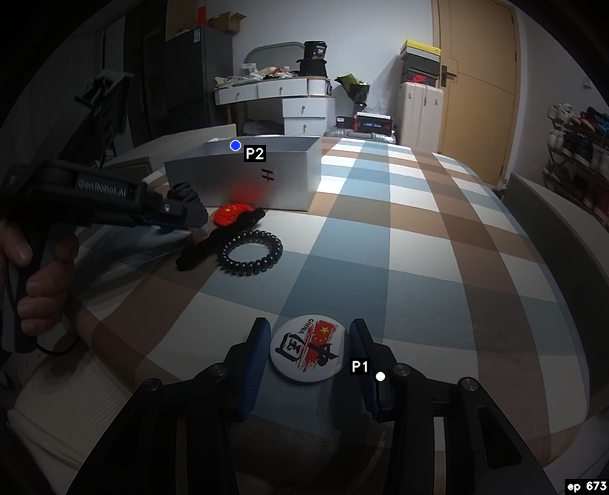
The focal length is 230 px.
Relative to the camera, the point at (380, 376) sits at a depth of 7 cm.
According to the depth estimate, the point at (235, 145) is 29 cm from the camera.
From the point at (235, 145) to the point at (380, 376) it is 33 cm.
